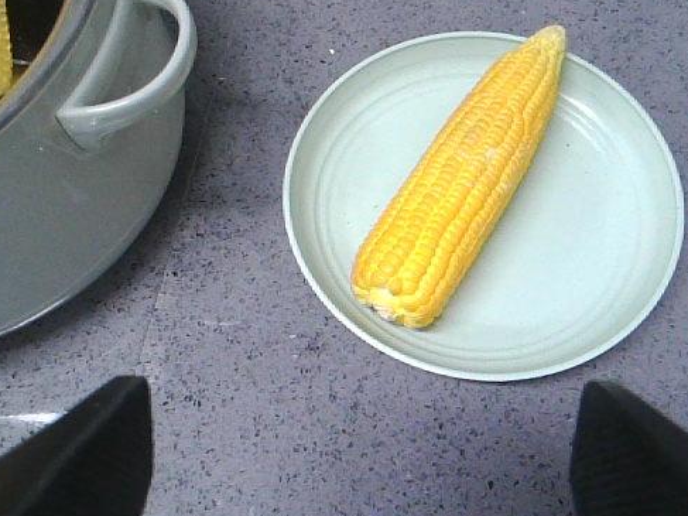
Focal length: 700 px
1. In terms of the image's left and right, which way does the bare white plate at x=575, y=263 go to reach the corn cob?
left
2. Is the corn cob less than 21mm wide? Return a boolean.
false
